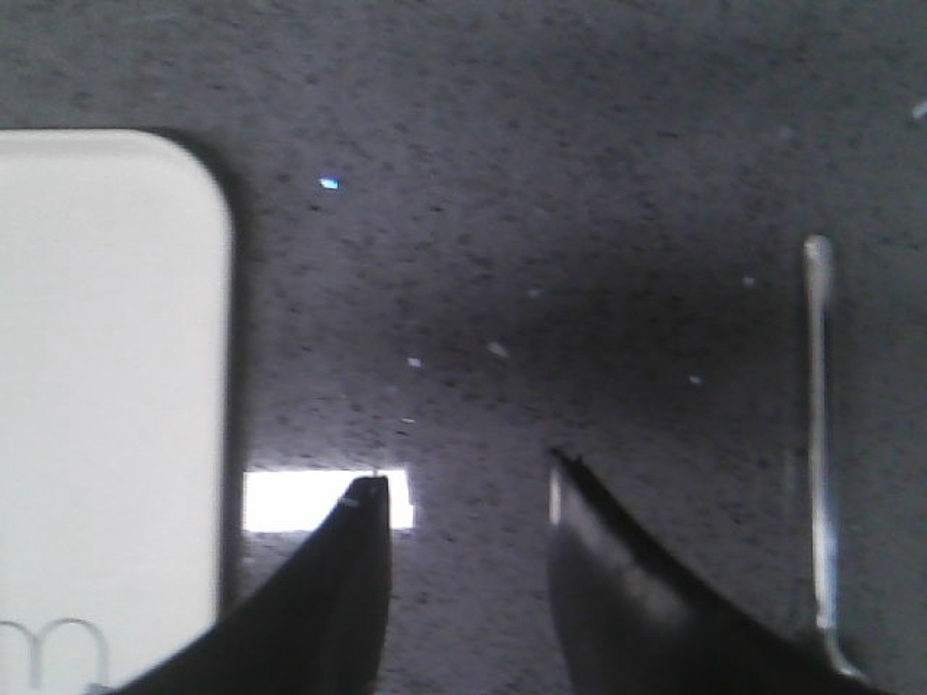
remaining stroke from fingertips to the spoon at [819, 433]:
5 in
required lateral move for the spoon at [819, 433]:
right
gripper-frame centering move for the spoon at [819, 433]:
5 in right; 2 in down
